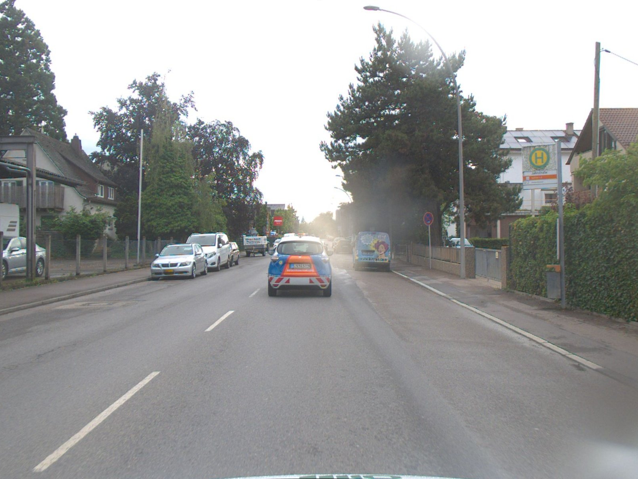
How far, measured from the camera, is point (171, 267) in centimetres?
2598

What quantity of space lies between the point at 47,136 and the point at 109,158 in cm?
713

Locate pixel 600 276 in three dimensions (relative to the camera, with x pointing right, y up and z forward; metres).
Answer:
(5.47, -0.68, 12.53)

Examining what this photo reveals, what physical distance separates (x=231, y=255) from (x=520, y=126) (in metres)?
46.2

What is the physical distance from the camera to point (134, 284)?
77.1 ft

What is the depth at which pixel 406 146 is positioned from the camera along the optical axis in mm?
33440

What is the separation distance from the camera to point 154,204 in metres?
41.7

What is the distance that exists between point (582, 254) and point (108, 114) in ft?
178

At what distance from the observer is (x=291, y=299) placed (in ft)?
53.2

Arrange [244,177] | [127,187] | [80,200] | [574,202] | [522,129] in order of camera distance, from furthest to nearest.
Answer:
1. [522,129]
2. [244,177]
3. [127,187]
4. [80,200]
5. [574,202]

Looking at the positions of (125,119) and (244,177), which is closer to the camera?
(125,119)

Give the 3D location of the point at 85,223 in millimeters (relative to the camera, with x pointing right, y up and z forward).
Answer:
(-17315, 1116, 47592)

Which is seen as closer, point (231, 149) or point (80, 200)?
point (80, 200)

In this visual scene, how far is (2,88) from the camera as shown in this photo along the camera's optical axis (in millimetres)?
58957

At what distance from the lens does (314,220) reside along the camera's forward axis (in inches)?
644

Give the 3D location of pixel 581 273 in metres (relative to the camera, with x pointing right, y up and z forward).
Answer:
(5.52, -0.68, 13.55)

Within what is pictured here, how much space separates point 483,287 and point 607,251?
7458mm

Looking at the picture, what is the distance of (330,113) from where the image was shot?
36.9 meters

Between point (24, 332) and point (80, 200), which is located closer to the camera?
point (24, 332)

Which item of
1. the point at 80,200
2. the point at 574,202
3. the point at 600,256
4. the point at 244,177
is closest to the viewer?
the point at 600,256

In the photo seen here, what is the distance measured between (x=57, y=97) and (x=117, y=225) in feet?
62.7

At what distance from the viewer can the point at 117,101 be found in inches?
2376

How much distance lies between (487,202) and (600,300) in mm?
21088
